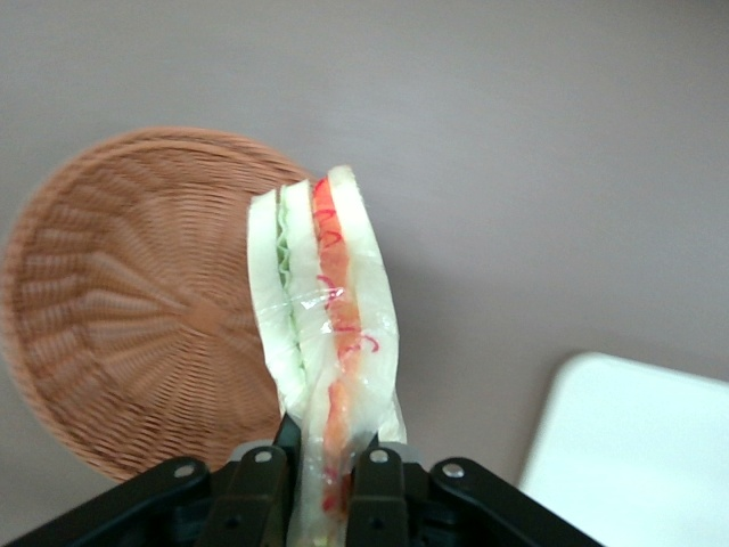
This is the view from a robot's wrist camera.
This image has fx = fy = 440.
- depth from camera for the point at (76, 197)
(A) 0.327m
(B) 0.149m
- (A)
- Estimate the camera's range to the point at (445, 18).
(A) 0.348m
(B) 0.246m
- (A)
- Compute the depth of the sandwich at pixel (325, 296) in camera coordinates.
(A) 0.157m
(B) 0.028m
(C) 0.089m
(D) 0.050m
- (A)
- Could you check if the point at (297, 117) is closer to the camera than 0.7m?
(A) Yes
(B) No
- (A)
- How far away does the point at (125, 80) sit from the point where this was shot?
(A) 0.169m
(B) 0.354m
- (B)
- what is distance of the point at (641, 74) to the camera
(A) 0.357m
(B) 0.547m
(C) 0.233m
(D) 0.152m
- (A)
